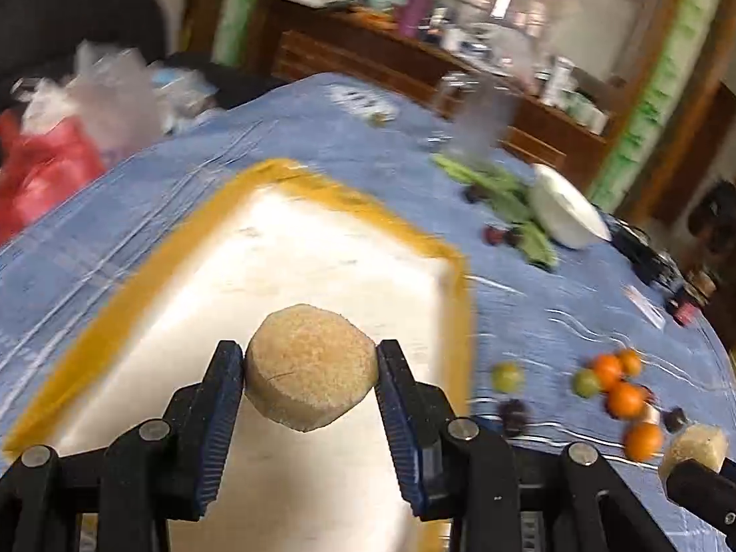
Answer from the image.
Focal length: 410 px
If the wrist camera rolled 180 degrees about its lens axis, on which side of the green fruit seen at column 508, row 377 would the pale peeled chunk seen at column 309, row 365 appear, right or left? Right.
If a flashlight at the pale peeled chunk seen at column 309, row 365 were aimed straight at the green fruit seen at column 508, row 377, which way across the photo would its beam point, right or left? Right.
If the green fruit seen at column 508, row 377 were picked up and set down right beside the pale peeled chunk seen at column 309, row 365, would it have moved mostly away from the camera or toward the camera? Toward the camera.
